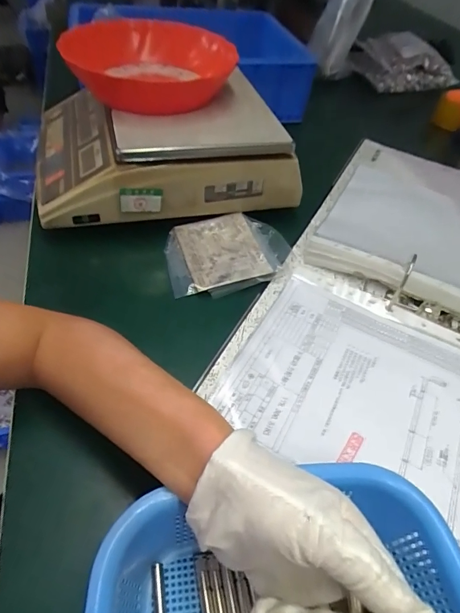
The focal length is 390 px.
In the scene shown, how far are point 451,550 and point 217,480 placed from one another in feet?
0.49

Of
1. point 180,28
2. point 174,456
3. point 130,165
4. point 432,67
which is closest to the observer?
point 174,456

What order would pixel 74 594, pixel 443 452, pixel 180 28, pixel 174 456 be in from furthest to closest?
pixel 180 28
pixel 443 452
pixel 74 594
pixel 174 456

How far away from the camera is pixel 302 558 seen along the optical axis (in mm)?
176

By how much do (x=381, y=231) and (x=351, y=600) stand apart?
429mm

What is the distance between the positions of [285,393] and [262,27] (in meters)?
0.63

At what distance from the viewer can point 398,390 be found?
0.37 meters

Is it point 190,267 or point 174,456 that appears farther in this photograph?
point 190,267

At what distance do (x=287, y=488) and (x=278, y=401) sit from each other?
164 millimetres

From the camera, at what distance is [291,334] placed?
0.40m

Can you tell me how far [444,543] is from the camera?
23.2 cm

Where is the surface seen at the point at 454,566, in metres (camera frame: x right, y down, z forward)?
(0.128, 0.149, 0.226)

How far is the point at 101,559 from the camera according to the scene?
207 mm

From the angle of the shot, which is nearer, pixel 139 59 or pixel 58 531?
pixel 58 531

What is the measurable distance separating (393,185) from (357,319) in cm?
25.5

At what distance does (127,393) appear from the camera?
0.25 metres

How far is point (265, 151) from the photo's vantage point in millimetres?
441

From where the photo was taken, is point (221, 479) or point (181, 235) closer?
point (221, 479)

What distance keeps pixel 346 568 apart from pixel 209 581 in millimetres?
128

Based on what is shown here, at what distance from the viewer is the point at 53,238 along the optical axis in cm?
45.8

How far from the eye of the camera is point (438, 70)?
30.98 inches

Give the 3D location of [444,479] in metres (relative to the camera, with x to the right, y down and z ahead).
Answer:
(0.175, 0.141, 0.321)

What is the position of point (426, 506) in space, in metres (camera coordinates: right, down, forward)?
(0.121, 0.123, 0.243)
